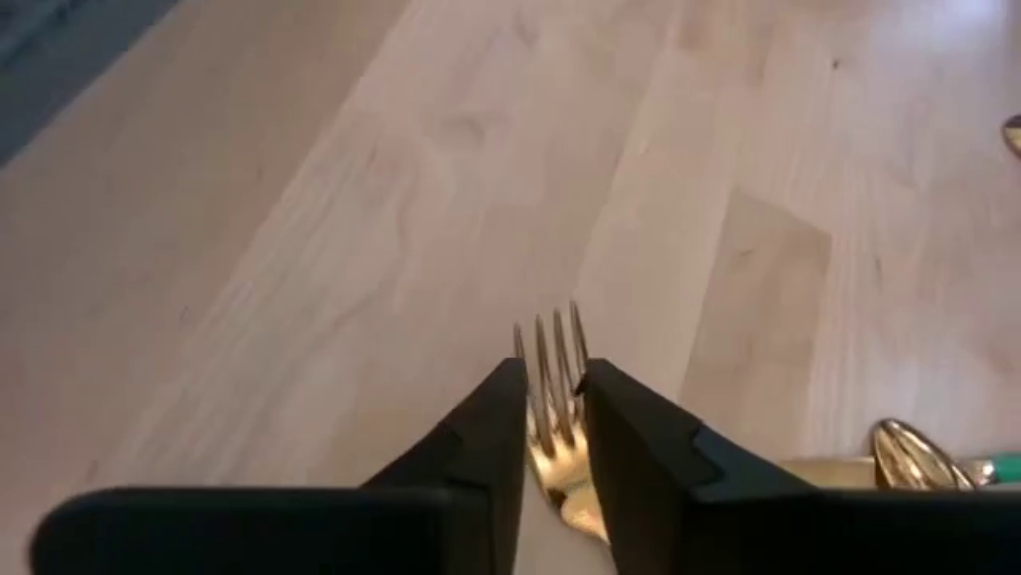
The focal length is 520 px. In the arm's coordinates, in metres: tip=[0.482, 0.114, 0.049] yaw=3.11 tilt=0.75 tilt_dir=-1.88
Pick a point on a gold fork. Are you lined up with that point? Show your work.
Gold fork: pixel (551, 400)
Spot straight below the gripper: (507, 413)
Gap right in the image ≈ 0.013 m
Gap up in the image ≈ 0.004 m
Image right, in the arm's axes = (cos(yaw), sin(yaw)) = (cos(3.11), sin(3.11)) = (-1.000, 0.032)
Image up, in the arm's axes = (-sin(yaw), cos(yaw)) = (-0.032, -1.000)
Move = gap right × image right + gap up × image up = 0.013 × (-1.000, 0.032) + 0.004 × (-0.032, -1.000) = (-0.013, -0.004) m
New position = tip + move = (0.482, 0.114) + (-0.013, -0.004) = (0.469, 0.110) m
Distance to move = √((-0.013)² + (-0.004)²) = 0.014 m
Lined up (within 0.02 m)? 0.014 < 0.02, so yes
